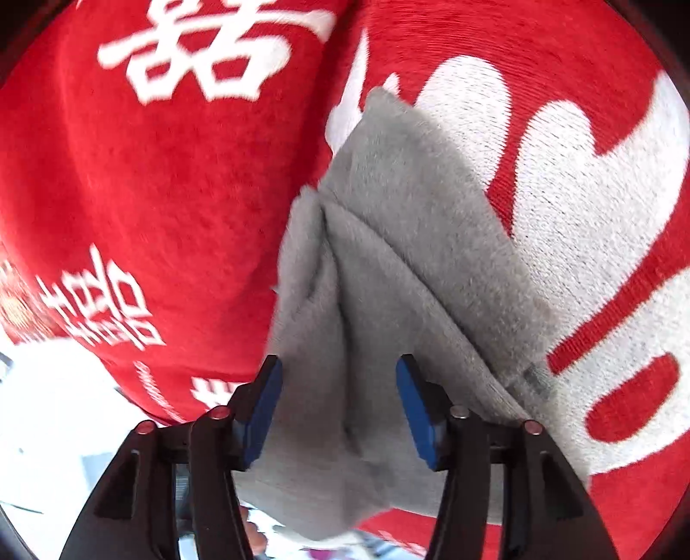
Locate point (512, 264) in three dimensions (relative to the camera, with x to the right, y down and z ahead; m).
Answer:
(0.060, -0.010, 0.078)

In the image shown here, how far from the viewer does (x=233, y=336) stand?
38.8cm

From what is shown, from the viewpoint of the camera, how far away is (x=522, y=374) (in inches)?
3.16

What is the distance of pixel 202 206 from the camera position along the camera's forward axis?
20.5cm

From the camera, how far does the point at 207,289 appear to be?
0.944 feet

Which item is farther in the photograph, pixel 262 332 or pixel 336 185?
pixel 262 332

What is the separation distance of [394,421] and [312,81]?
243 mm

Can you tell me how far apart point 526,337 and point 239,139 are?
0.709 ft

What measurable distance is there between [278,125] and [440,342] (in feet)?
0.620

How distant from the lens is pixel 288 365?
133mm

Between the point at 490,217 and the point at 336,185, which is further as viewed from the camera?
the point at 336,185

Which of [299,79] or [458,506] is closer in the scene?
[458,506]

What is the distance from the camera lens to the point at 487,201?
0.269 feet

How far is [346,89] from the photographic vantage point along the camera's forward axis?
14.2 centimetres

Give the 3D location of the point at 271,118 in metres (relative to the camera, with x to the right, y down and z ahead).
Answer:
(-0.051, -0.133, 0.164)

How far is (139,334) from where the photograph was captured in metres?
0.355

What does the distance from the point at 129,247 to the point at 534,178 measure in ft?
1.150

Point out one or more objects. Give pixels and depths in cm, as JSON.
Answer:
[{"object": "grey garment", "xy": [388, 266], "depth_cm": 12.1}]
